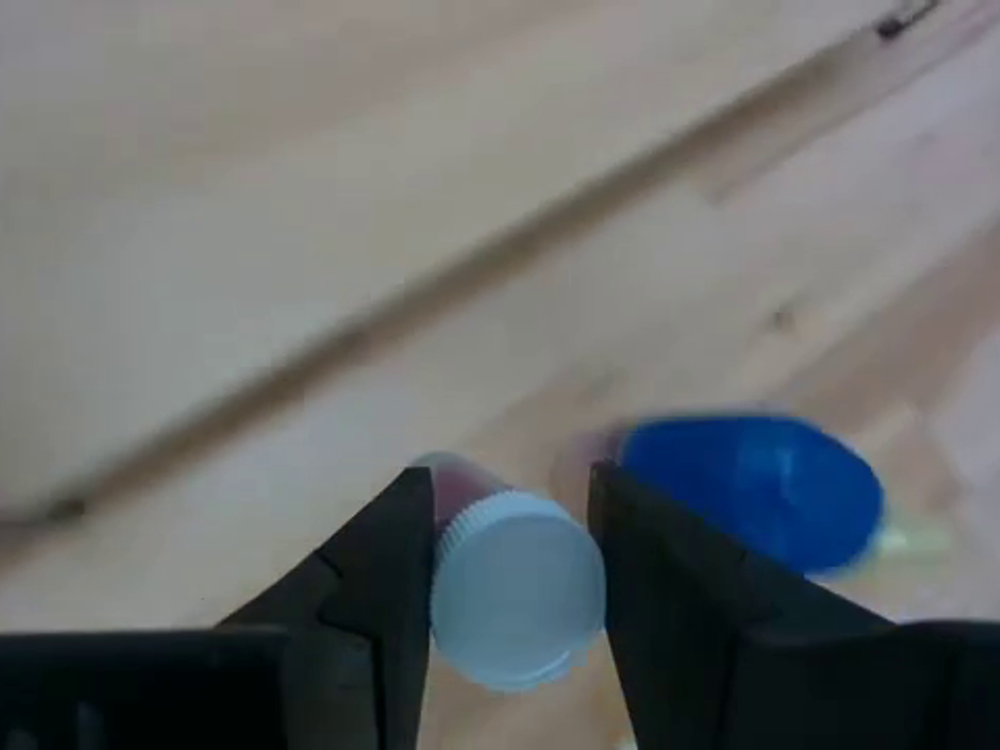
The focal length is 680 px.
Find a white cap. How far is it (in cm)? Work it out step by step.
Position in the image: (517, 582)
Edges: (518, 492), (518, 690)
Apparent size = 690 - 492 = 198 px
Real size: about 2.8 cm
Distance = focal length * real size / apparent size = 680 * 2.8 / 198 = 9.6 cm
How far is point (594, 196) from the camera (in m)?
0.272
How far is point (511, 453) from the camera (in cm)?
24.8
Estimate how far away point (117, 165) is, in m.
0.194
